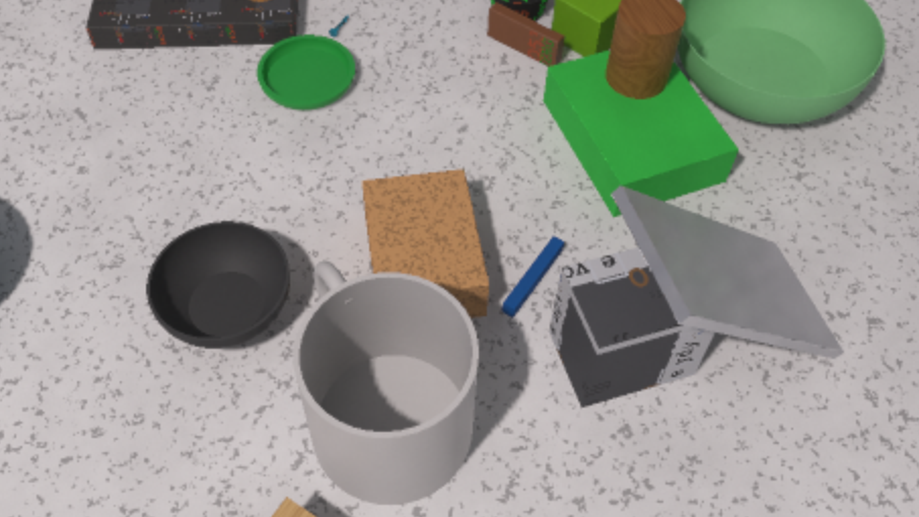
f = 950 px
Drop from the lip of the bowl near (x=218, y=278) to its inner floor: 2.8 cm
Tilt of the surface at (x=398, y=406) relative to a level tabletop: 0 degrees
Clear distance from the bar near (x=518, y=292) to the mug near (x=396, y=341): 5.3 cm
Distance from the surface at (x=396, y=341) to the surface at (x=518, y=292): 8.3 cm
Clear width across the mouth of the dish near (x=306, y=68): 6.3 cm
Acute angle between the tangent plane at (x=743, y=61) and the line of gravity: 90 degrees
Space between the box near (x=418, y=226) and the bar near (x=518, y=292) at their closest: 1.0 cm
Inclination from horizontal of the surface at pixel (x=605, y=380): 90 degrees
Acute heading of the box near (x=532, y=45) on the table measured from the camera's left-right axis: 36 degrees
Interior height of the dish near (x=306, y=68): 0.9 cm
